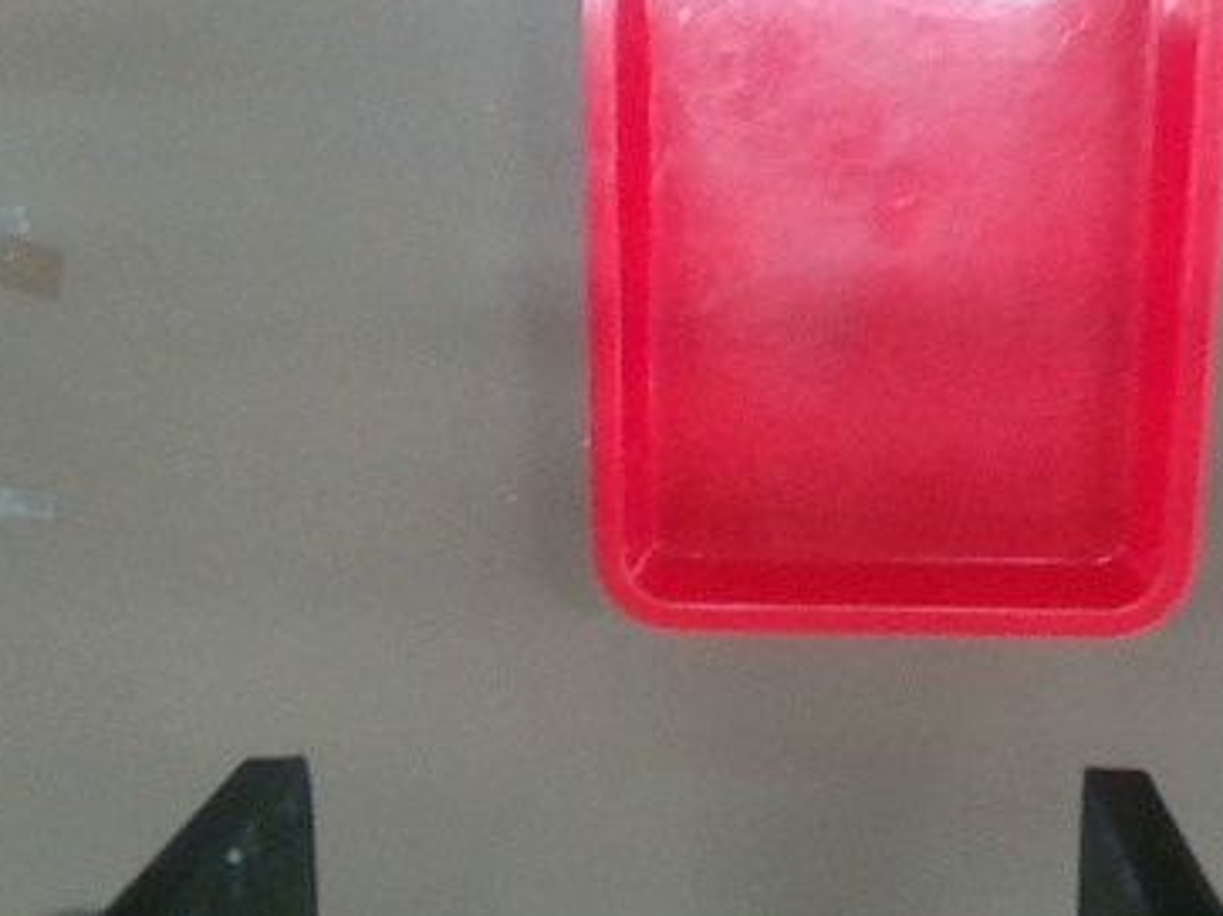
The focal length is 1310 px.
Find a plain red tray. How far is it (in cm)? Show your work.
Position in the image: (910, 86)
Opposite edges: (589, 241), (1214, 241)
Span in pixels = 1214 - 589 = 625 px
Actual span ~ 26.2 cm
Distance = focal length * actual span / span in pixels = 1310 * 26.2 / 625 = 54.9 cm
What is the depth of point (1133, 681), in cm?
61.5
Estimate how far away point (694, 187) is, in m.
0.572
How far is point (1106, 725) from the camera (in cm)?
61.9
